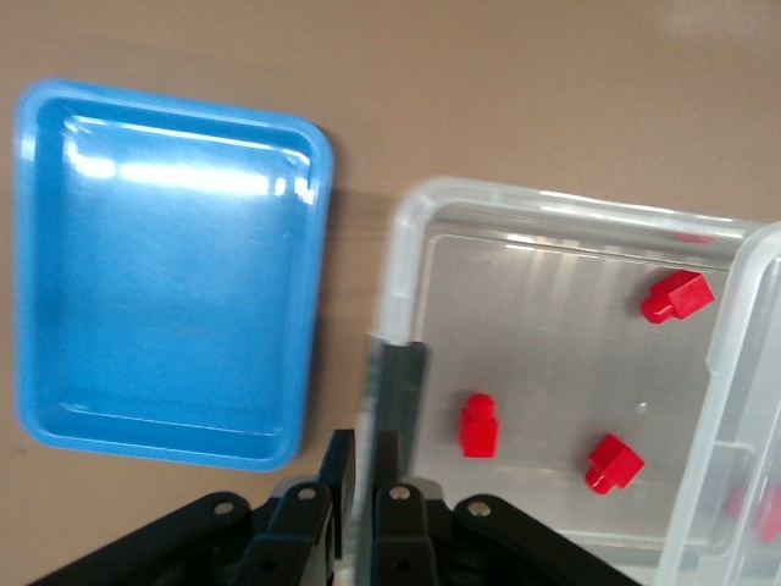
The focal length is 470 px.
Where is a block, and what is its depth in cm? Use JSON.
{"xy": [478, 426], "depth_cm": 44.5}
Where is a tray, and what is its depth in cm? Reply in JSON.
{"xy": [171, 261], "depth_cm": 44.1}
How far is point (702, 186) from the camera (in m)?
0.44
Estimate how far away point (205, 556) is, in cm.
10.3
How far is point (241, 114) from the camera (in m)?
0.39
